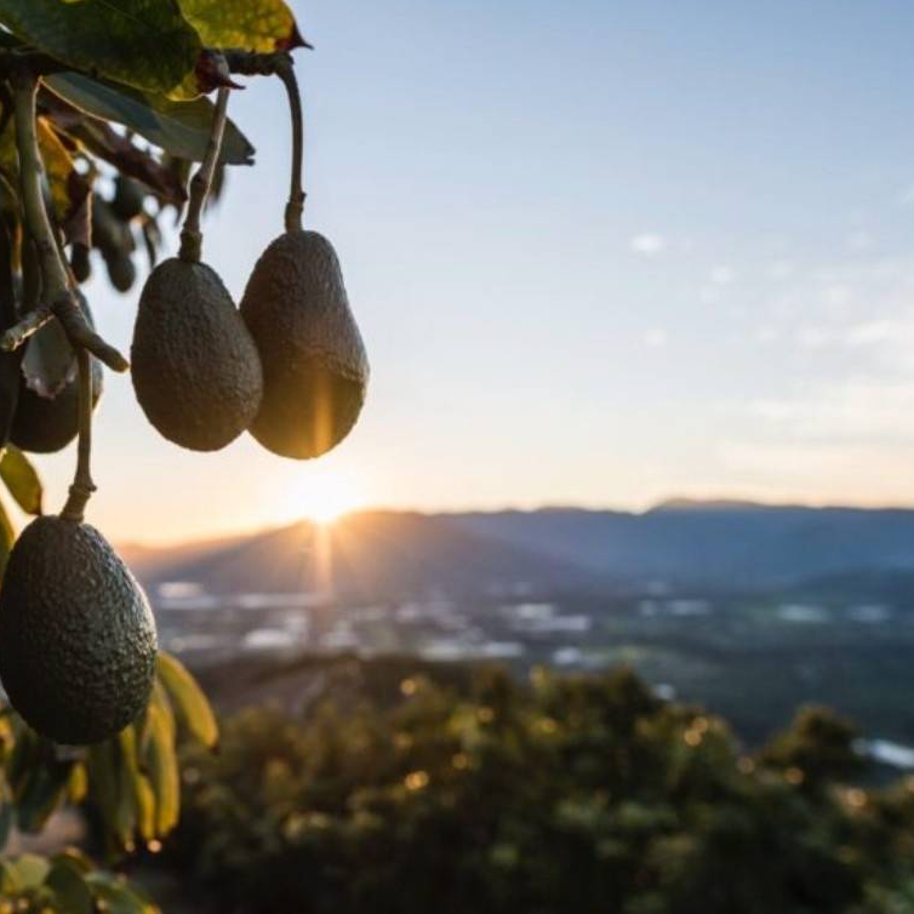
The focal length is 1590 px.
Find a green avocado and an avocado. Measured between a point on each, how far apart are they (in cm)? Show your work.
Green avocado: pixel (304, 347), depth ~ 75.8 cm
Avocado: pixel (73, 634), depth ~ 67.4 cm
Offset across the image ~ 15.9 cm
Depth offset = 75.8 - 67.4 = 8.4 cm
Straight-line distance = sqrt(offset across the image**2 + depth offset**2) = sqrt(15.9**2 + 8.4**2) = 18.0 cm
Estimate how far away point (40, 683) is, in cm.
67.2
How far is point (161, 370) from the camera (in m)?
0.702
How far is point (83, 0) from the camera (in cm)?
66.8
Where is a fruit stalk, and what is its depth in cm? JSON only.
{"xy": [46, 244], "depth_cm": 63.6}
